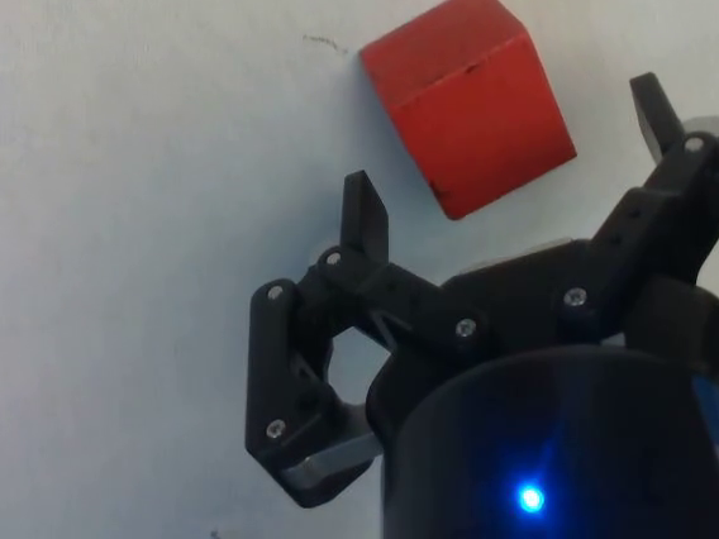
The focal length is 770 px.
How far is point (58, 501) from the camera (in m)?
0.359
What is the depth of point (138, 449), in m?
0.351
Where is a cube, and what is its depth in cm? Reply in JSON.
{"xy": [465, 100], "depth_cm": 23.3}
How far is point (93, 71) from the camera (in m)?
0.251
